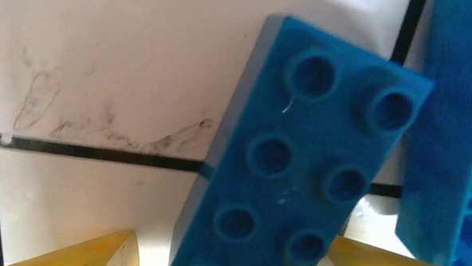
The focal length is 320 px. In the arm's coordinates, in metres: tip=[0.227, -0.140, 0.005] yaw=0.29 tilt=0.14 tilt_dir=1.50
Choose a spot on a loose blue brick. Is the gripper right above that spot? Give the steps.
Loose blue brick: pixel (296, 200)
Spot straight below the gripper: (220, 245)
Error right in the image ≈ 0.015 m
Error up in the image ≈ 0.027 m
Image right, in the arm's axes = (cos(yaw), sin(yaw)) = (cos(0.29), sin(0.29)) = (0.958, 0.286)
Image up, in the arm's axes = (-sin(yaw), cos(yaw)) = (-0.286, 0.958)
Move = error right * image right + error up * image up = 0.015 * (0.958, 0.286) + 0.027 * (-0.286, 0.958) = (0.007, 0.030) m
New position = tip + move = (0.227, -0.140) + (0.007, 0.030) = (0.234, -0.110) m
Length of the move = sqrt(0.007^2 + 0.030^2) = 0.031 m
Lined up (within 0.02 m)? 0.031 >= 0.02, so no
